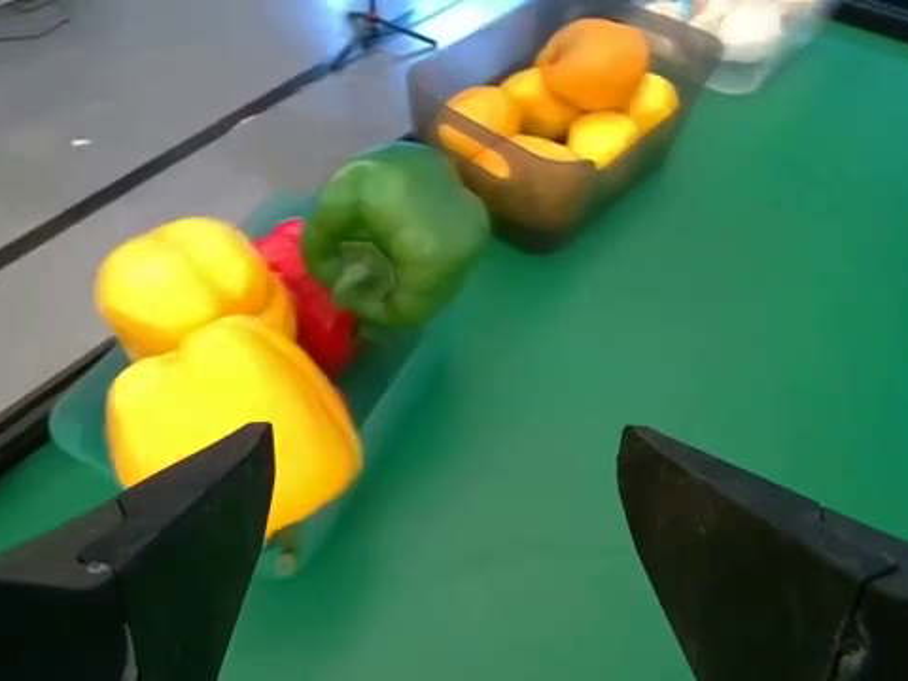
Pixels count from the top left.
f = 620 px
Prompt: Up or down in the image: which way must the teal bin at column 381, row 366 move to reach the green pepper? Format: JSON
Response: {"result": "up"}

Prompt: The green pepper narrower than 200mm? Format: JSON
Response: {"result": true}

